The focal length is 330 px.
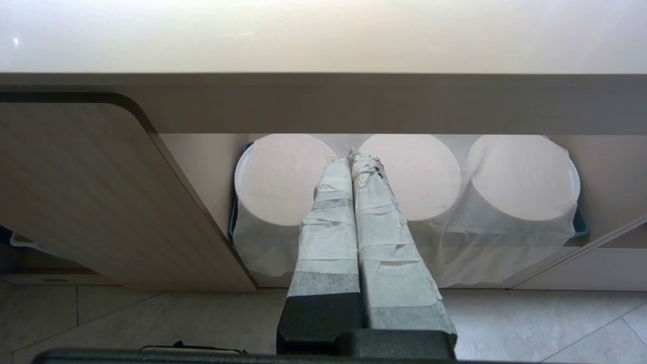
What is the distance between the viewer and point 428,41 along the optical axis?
0.33 m

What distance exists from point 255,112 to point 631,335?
4.369ft

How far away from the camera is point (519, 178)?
28.54 inches

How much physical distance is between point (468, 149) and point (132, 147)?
691 mm

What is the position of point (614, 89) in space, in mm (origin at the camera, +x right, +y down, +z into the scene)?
(297, -95, 326)

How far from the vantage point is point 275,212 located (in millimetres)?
691

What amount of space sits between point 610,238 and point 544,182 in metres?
0.18

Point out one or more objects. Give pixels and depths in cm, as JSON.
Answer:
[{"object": "cabinet", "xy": [99, 192], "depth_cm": 49.8}]

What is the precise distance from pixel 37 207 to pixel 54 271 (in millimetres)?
661

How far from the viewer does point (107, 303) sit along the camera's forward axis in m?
1.05

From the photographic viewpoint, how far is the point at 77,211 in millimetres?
554

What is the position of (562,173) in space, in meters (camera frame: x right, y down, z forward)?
(0.543, -0.019, 0.730)

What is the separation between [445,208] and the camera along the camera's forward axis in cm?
68.7

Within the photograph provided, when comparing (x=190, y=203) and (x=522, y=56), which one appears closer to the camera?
(x=522, y=56)

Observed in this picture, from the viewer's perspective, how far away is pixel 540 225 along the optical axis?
68.7 centimetres

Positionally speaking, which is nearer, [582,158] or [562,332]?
[582,158]

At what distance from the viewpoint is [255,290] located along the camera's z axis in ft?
3.32

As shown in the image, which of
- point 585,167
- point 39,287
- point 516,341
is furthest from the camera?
point 39,287
